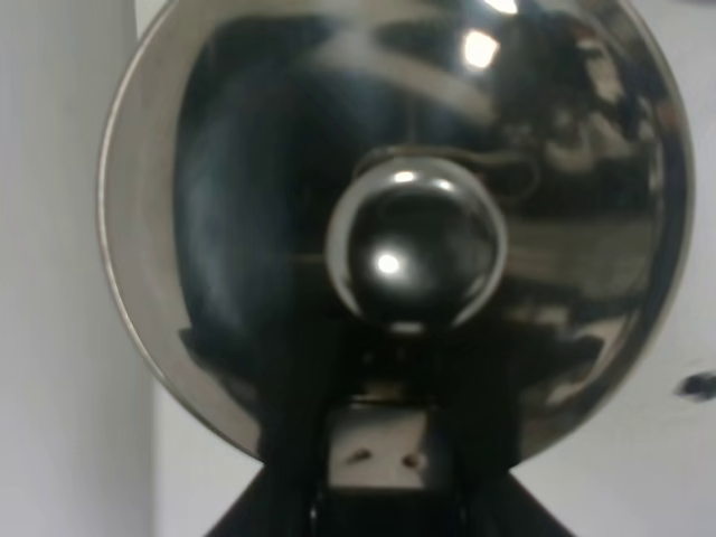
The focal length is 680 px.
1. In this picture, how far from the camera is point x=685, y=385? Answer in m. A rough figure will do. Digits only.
0.22
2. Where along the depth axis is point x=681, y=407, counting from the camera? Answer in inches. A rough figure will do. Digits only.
9
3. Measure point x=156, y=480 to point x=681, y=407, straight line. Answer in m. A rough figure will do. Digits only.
0.31
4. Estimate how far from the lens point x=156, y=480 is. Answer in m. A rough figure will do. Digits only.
0.42
